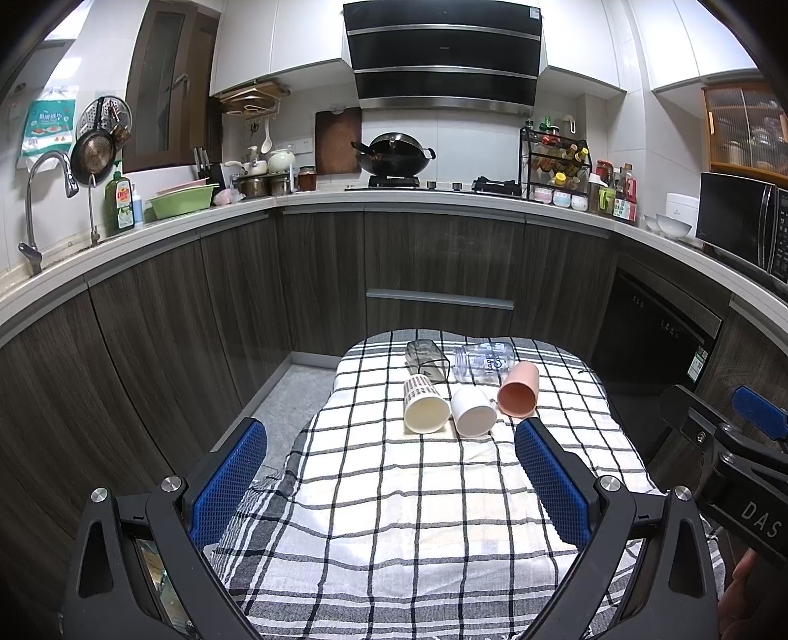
(1) In this image, would the cream patterned cup @ (425, 411) be right or left of the grey floor strip @ (296, 394)?
Solution: right
(2) Hey, the place where the white cup @ (473, 416) is: how would the cream patterned cup @ (425, 411) have to move to get there, in the camera's left/right, up/down and forward/back?
Solution: right 75 millimeters, down 7 millimeters and back 15 millimeters
(3) If someone dragged the white cup @ (473, 416) to the grey floor strip @ (296, 394), would that drag bring the object closer to the camera or farther from it?
Solution: farther
(4) Versus the checked cloth @ (394, 517), is the pink cup @ (517, 397) further right or further left in the image?
Solution: right
